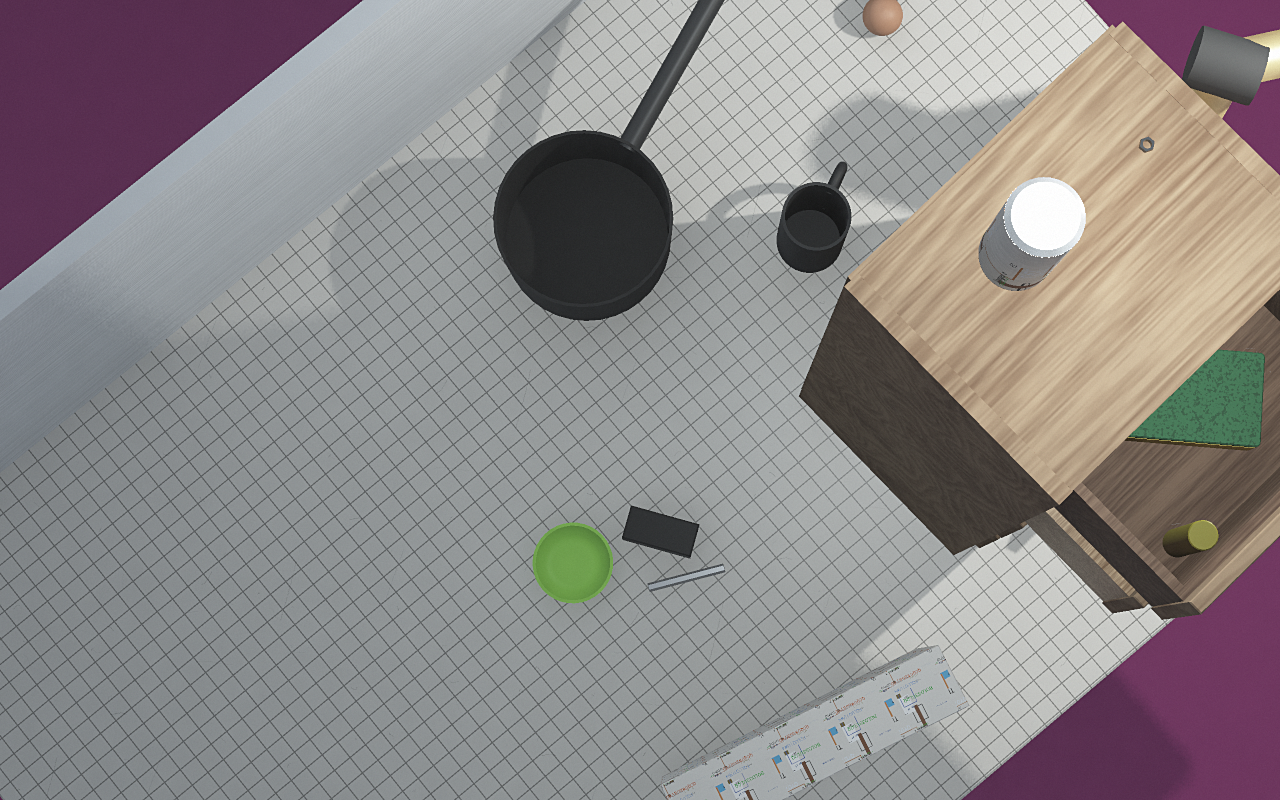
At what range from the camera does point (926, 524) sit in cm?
215.0

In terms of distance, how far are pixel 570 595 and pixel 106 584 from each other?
45.0cm

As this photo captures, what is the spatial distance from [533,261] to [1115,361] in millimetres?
771

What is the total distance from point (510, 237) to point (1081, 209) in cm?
85.6

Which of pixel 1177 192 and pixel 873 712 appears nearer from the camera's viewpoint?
pixel 1177 192

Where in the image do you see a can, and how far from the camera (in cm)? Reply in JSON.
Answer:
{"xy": [1031, 233], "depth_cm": 145.4}

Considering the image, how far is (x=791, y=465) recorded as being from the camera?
217.5 centimetres

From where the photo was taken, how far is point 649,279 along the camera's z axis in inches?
83.22

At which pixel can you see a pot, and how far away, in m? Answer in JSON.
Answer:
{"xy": [595, 205], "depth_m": 2.207}

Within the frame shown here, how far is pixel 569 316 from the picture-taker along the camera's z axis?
217.7cm

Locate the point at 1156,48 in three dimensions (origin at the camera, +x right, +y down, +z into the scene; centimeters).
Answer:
(73.5, -50.1, 319.4)

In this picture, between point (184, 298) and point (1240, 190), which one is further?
point (184, 298)

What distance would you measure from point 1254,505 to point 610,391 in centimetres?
72.9

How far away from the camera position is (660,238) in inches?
86.68

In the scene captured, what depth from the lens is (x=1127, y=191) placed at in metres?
1.592

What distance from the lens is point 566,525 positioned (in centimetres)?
215.6

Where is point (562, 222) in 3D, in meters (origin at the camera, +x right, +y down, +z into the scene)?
(-0.076, -0.175, 2.205)

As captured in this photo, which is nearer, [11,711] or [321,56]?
[321,56]

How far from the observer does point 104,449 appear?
2.188 metres
